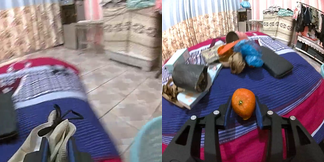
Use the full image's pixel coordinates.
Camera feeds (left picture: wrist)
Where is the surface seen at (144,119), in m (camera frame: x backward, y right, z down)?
(-1.007, 0.487, 0.271)

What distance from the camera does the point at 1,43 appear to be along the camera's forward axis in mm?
2251

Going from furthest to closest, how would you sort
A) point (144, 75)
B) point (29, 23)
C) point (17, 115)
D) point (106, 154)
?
point (29, 23)
point (144, 75)
point (17, 115)
point (106, 154)

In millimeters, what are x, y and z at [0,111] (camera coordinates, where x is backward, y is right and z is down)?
(-273, -168, 61)

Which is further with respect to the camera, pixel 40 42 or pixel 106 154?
pixel 40 42

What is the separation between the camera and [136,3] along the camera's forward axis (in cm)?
153.4

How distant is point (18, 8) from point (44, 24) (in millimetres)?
635

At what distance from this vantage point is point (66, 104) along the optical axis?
0.311 meters

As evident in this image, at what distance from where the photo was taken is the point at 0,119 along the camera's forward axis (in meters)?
0.251

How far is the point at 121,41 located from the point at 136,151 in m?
1.879

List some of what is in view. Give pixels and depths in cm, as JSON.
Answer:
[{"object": "beige bag", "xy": [59, 160], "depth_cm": 9.8}]

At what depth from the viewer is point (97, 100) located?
1.242 metres

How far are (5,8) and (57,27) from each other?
1135 mm

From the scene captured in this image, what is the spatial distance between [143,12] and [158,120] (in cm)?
169.2

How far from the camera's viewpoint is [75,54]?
8.184 ft

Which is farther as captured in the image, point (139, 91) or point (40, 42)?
point (40, 42)

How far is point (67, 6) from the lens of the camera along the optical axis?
2.587 m

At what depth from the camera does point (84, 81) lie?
62.38 inches
